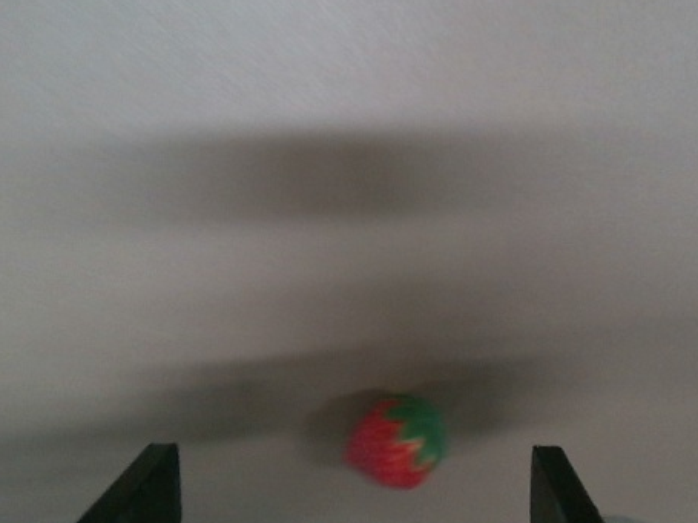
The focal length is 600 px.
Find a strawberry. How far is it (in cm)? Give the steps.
Pixel: (395, 448)
Edge pixels: (374, 478), (425, 402)
Span in pixels = sqrt((425 - 374)^2 + (478 - 402)^2) = 92 px
True span: about 3.1 cm
Depth = focal length * true span / span in pixels = 600 * 3.1 / 92 = 20.2 cm
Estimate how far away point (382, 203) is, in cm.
20.2
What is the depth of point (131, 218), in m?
0.192
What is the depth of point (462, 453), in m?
0.231
